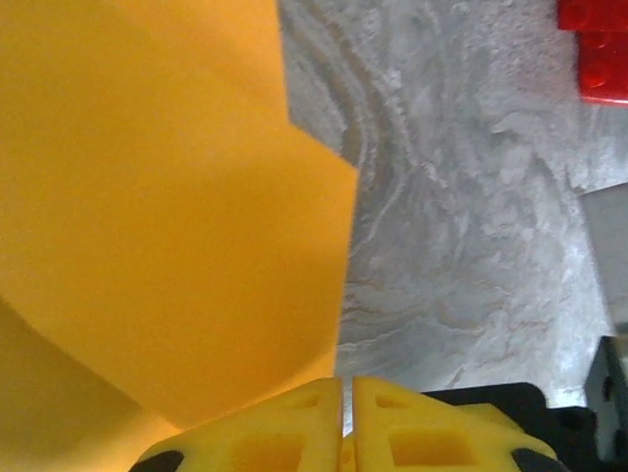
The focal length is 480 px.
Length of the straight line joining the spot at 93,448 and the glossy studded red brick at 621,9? About 18.5cm.
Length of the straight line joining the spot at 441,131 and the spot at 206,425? About 10.0cm.
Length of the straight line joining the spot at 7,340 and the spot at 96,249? About 1.7cm.
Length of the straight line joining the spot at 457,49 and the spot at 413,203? About 4.5cm.
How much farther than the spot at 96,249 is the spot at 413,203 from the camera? My estimate is 6.2cm.
